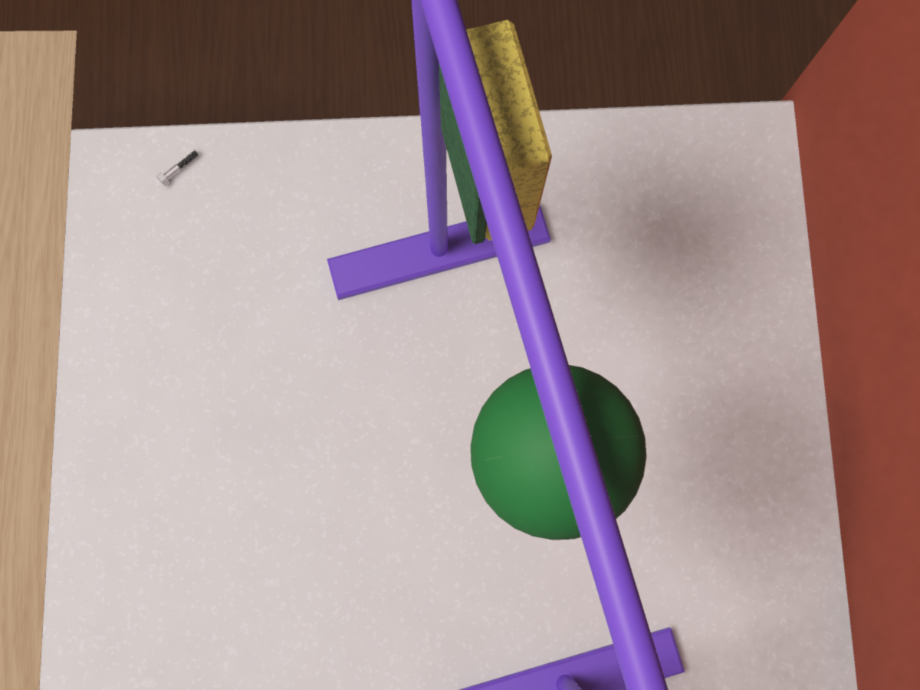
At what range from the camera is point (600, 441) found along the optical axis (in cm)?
36.7

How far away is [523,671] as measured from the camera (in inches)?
27.79

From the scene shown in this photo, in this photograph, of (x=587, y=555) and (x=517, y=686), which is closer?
(x=587, y=555)

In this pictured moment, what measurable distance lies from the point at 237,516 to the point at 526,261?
0.45m

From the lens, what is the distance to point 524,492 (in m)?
0.37

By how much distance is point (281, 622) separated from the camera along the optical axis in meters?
0.72

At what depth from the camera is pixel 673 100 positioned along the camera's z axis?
1475 mm

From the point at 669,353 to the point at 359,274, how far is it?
23.1 centimetres

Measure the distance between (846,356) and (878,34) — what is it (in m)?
0.21

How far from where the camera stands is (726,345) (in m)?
0.75

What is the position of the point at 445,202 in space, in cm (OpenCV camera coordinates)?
(-0.9, -8.7, 63.8)

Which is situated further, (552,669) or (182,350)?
(182,350)

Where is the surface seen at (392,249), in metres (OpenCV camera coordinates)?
(-0.049, -0.069, 0.751)

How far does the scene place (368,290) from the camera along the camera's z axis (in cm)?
75.0

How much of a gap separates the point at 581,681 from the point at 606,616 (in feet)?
1.29

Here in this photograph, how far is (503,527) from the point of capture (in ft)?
2.39
